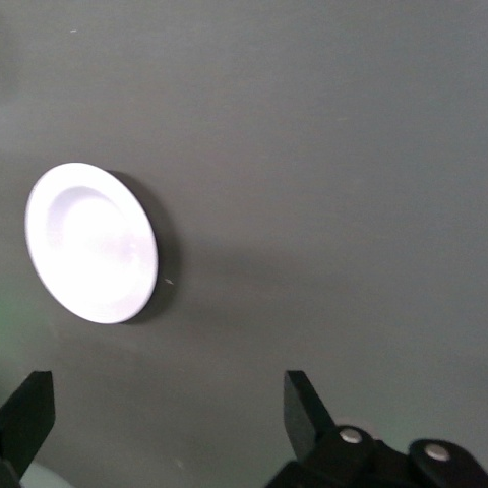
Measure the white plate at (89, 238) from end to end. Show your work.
Real size: about 21.9 cm
Edges: (53, 168), (128, 318)
Size in pixels = sqrt((128 - 53)^2 + (318 - 168)^2) = 168 px
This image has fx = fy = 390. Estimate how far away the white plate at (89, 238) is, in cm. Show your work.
Depth = focal length * real size / size in pixels = 390 * 21.9 / 168 = 50.8 cm
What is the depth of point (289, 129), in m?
0.397
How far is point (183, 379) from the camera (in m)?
0.549
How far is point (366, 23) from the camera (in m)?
0.343
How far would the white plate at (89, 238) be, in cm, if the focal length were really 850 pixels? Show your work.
Depth = focal length * real size / size in pixels = 850 * 21.9 / 168 = 110.8 cm
